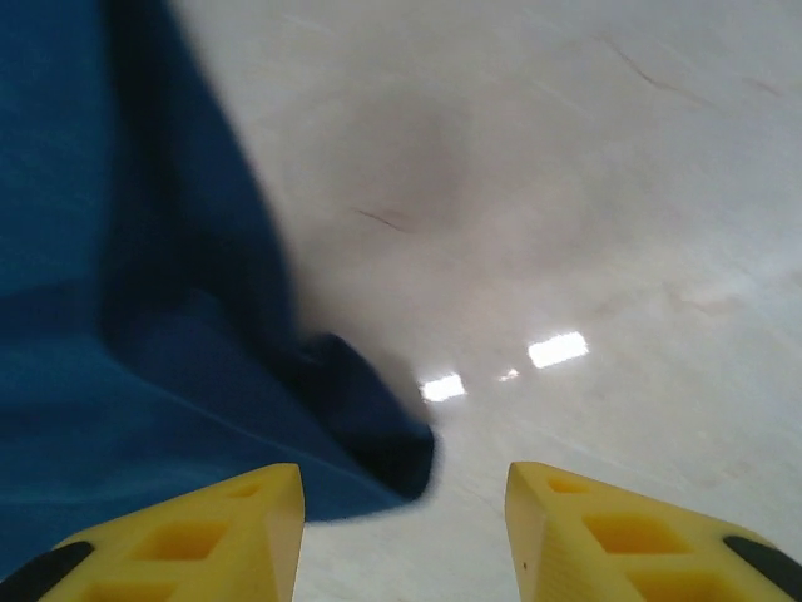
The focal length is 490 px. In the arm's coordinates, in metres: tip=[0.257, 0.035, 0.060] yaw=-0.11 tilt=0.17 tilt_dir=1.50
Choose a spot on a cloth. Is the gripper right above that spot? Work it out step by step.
Cloth: at (159, 376)
Spot straight below the gripper: (402, 375)
Offset right in the picture ≈ -0.058 m
Offset up in the picture ≈ 0.011 m
Picture right, in the arm's axes = (cos(yaw), sin(yaw)) = (cos(-0.11), sin(-0.11)) = (0.994, -0.110)
Picture up, in the arm's axes = (-sin(yaw), cos(yaw)) = (0.110, 0.994)
Move = offset right × picture right + offset up × picture up = -0.058 × (0.994, -0.110) + 0.011 × (0.110, 0.994) = (-0.056, 0.017) m
Target = tip + move = (0.257, 0.035) + (-0.056, 0.017) = (0.201, 0.052) m
Distance to move = √((-0.056)² + 0.017²) = 0.059 m
Lined up (within 0.02 m)? 0.059 ≥ 0.02, so no
